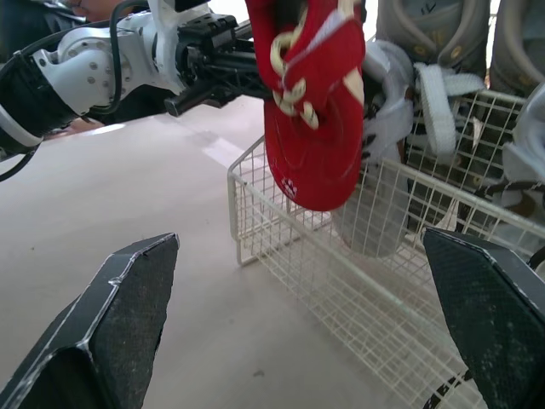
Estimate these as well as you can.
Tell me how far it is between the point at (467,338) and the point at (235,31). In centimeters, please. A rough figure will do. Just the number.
25
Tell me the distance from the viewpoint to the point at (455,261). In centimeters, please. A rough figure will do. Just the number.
8
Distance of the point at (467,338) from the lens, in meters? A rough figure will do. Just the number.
0.08
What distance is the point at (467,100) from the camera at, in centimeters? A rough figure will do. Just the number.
24
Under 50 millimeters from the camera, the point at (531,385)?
no
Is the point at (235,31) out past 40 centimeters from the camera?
no
